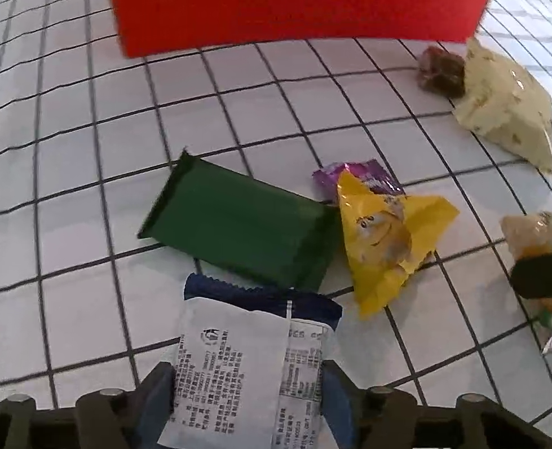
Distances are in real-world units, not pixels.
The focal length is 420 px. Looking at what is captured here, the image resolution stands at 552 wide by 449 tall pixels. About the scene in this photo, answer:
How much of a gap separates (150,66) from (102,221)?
12.3 cm

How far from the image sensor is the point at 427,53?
262 mm

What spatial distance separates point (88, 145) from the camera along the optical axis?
0.22 m

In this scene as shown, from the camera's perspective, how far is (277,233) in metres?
0.19

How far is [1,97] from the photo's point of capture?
0.24 metres

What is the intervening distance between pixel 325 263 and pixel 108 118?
15.4 cm

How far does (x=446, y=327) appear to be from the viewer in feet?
0.60

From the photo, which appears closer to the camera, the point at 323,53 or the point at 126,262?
the point at 126,262

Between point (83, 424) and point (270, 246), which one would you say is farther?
point (270, 246)

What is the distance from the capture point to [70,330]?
16.7 centimetres

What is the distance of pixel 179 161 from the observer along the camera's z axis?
20.4cm

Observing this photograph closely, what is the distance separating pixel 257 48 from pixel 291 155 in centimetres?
10.1

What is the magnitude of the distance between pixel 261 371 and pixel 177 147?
135 mm

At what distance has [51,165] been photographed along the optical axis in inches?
8.38

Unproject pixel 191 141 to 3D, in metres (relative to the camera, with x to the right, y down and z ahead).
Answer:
(-0.046, -0.046, 0.227)

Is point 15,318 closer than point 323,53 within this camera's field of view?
Yes

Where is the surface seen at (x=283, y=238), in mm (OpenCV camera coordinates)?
(3, 6, 187)
